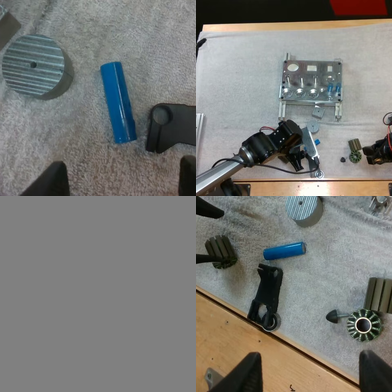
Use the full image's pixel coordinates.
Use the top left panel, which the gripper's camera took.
width across the ribbed metal disc seen at (32, 70) (centimetres):
5.6
the ribbed metal disc seen at (32, 70) distance to camera (centimetres):
20.5
the ribbed metal disc seen at (32, 70) / the black bracket seen at (192, 128) distance (centimetres):
12.9
viewer distance to the black bracket seen at (192, 128) (centimetres):
20.6
